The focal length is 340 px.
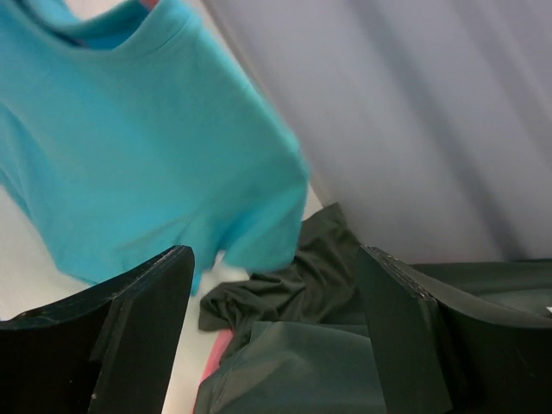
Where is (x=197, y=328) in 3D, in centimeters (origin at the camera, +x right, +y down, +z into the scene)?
(-10.3, 16.9, 46.6)

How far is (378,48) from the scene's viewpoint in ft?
1.679

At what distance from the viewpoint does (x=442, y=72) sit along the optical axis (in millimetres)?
468

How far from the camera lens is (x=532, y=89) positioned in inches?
16.26

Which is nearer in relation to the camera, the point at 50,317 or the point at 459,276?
the point at 50,317

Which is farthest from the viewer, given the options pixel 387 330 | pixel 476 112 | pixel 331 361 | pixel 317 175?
pixel 317 175

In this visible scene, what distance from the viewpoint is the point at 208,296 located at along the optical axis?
1.554 ft

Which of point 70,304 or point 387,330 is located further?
point 387,330

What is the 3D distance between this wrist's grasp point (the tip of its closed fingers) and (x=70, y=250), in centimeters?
32.5

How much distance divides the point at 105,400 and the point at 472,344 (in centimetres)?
7.8

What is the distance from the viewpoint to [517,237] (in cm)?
49.4

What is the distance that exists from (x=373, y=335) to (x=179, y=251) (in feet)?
0.262

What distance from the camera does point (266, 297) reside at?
19.74 inches

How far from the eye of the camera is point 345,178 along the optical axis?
25.70 inches

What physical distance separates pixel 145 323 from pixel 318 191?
1.979 ft

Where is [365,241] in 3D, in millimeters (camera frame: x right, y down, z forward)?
(186, 73, 685)

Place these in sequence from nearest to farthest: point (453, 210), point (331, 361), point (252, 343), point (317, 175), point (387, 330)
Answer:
1. point (387, 330)
2. point (331, 361)
3. point (252, 343)
4. point (453, 210)
5. point (317, 175)

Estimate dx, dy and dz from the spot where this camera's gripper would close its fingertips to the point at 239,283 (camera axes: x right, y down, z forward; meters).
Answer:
(-0.050, 0.094, 0.355)

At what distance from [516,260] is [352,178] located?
0.950 feet

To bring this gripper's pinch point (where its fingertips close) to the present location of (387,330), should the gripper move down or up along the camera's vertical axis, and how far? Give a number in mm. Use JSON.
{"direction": "down", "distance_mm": 19}

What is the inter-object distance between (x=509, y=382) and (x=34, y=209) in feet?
1.405

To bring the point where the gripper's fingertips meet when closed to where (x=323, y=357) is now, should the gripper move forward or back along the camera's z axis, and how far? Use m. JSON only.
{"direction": "forward", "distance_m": 0.101}

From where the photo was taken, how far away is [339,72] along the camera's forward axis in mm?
568

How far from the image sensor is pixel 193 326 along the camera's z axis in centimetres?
46.4

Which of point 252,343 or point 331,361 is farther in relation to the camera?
point 252,343

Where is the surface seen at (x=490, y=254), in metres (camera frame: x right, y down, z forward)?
(0.342, 0.076, 0.529)

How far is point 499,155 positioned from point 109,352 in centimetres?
53.3
